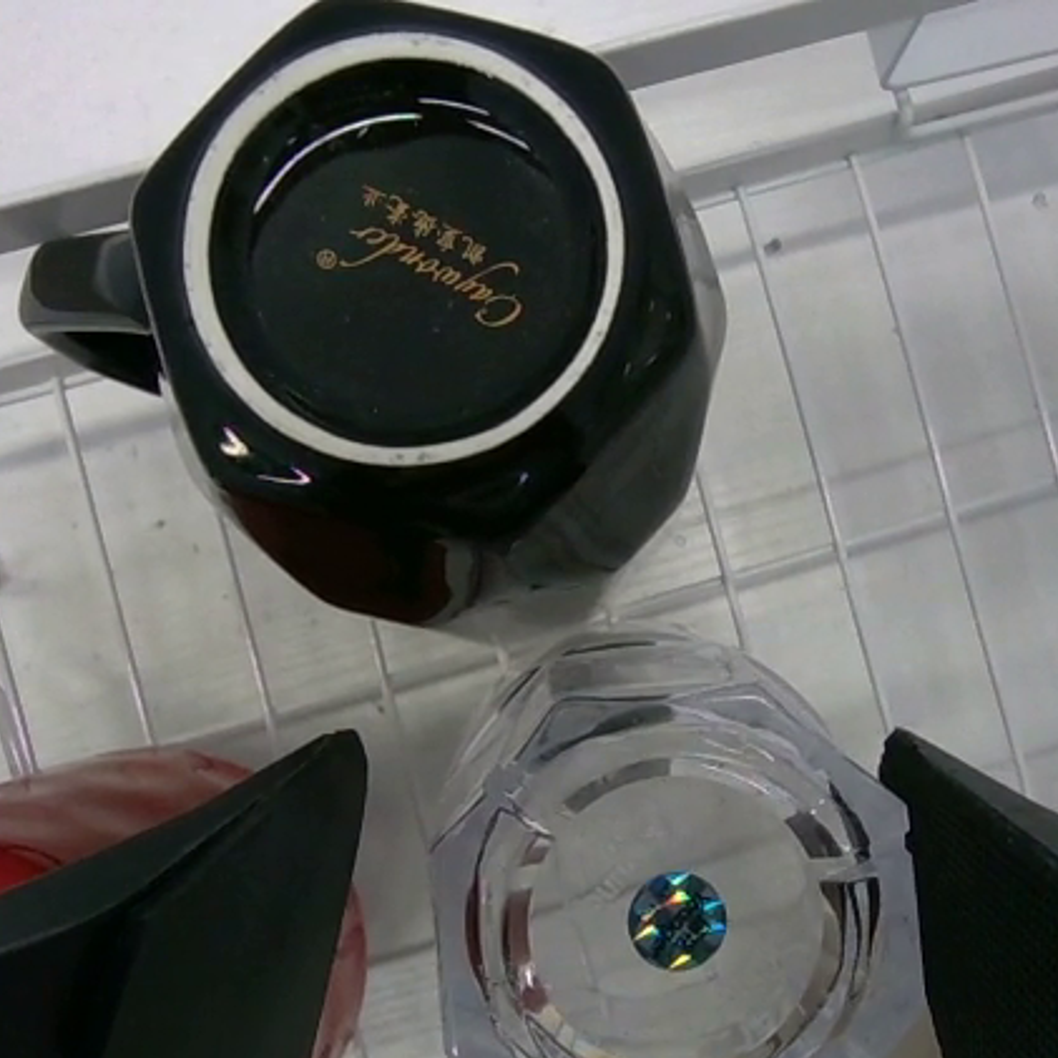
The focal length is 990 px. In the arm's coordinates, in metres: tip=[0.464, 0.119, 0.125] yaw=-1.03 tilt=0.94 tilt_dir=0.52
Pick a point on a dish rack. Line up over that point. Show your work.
Dish rack: pixel (1049, 501)
Where the gripper would land: (616, 737)
Error right in the image ≈ 0.119 m
Error up in the image ≈ 0.057 m
Image right, in the arm's axes = (cos(yaw), sin(yaw)) = (cos(-1.03), sin(-1.03)) = (0.515, -0.857)
Image up, in the arm's axes = (-sin(yaw), cos(yaw)) = (0.857, 0.515)
Move = error right * image right + error up * image up = 0.119 * (0.515, -0.857) + 0.057 * (0.857, 0.515) = (0.110, -0.073) m
Target = tip + move = (0.464, 0.119) + (0.110, -0.073) = (0.574, 0.046) m
Length of the move = sqrt(0.110^2 + (-0.073)^2) = 0.132 m
Already lined up (within 0.02 m)? 0.132 >= 0.02, so no
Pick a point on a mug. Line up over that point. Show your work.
Mug: pixel (408, 277)
Where the gripper would land: (616, 737)
Error right in the image ≈ -0.024 m
Error up in the image ≈ 0.052 m
Image right, in the arm's axes = (cos(yaw), sin(yaw)) = (cos(-1.03), sin(-1.03)) = (0.515, -0.857)
Image up, in the arm's axes = (-sin(yaw), cos(yaw)) = (0.857, 0.515)
Move = error right * image right + error up * image up = -0.024 * (0.515, -0.857) + 0.052 * (0.857, 0.515) = (0.032, 0.047) m
Target = tip + move = (0.464, 0.119) + (0.032, 0.047) = (0.496, 0.166) m
Length of the move = sqrt(0.032^2 + 0.047^2) = 0.057 m
Already lined up (within 0.02 m)? 0.057 >= 0.02, so no
